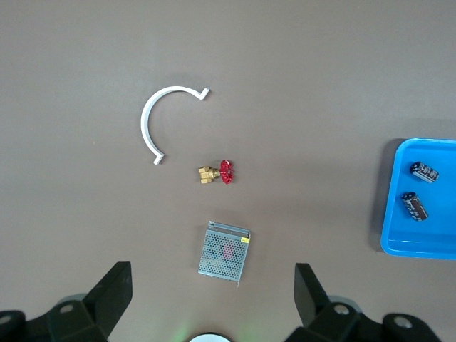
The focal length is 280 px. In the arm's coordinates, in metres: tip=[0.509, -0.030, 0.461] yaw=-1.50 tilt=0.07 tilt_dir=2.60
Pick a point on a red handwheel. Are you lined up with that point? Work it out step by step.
Red handwheel: at (226, 171)
Spot straight below the gripper: (234, 172)
Offset right in the image ≈ -0.014 m
Offset up in the image ≈ 0.007 m
Image right, in the arm's axes = (cos(yaw), sin(yaw)) = (cos(-1.50), sin(-1.50)) = (0.071, -0.997)
Image up, in the arm's axes = (-sin(yaw), cos(yaw)) = (0.997, 0.071)
Move = offset right * image right + offset up * image up = -0.014 * (0.071, -0.997) + 0.007 * (0.997, 0.071) = (0.006, 0.014) m
Goal = tip + move = (0.509, -0.030) + (0.006, 0.014) = (0.515, -0.016) m
Length of the move = sqrt(0.006^2 + 0.014^2) = 0.015 m
Lined up (within 0.02 m)? 0.015 < 0.02, so yes
